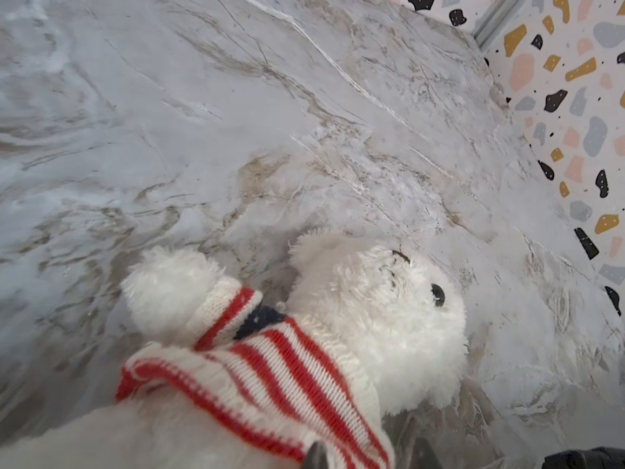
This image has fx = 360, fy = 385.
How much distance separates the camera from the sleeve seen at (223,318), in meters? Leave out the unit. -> 0.199
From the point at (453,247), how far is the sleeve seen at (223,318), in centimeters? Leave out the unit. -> 28.2
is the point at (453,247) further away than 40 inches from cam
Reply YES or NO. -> NO
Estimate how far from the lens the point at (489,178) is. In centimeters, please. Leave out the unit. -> 48.6
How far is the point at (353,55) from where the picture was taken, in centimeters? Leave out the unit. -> 47.8
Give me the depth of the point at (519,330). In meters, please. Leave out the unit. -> 0.373
